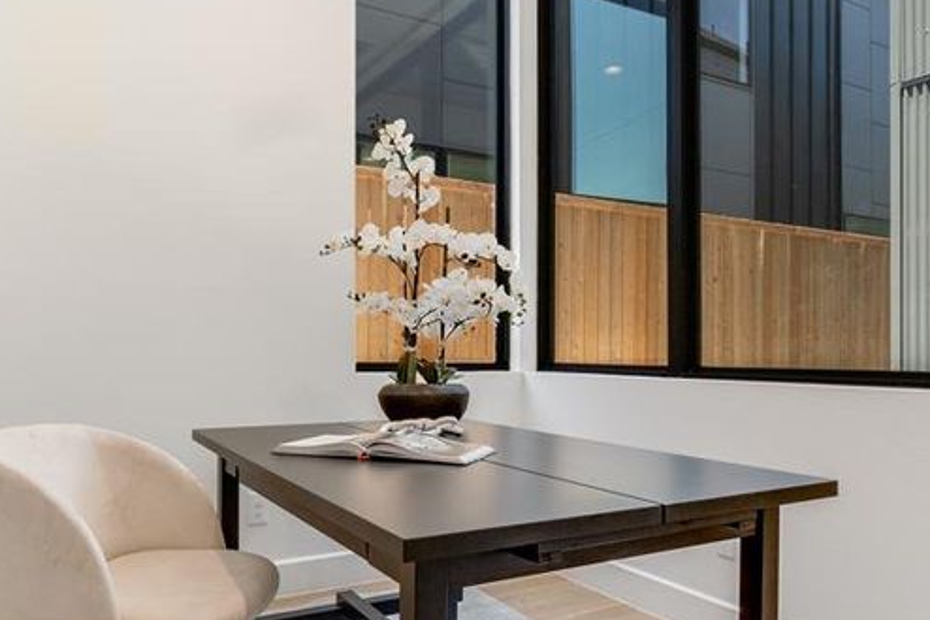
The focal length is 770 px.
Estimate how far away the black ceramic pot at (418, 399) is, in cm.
225.2
